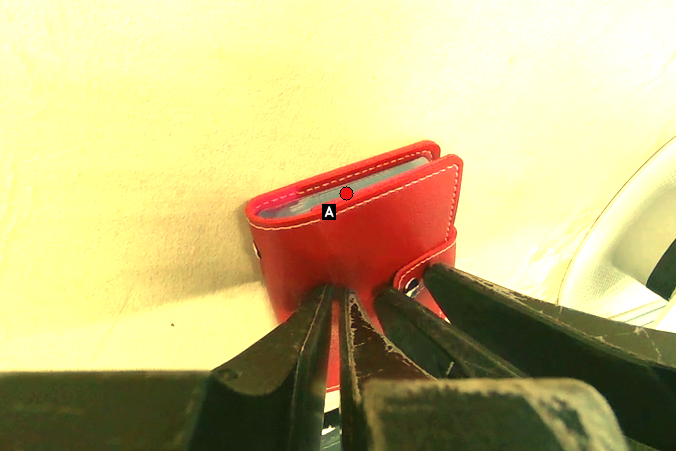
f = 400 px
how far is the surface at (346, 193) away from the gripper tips approximately 3.8 centimetres
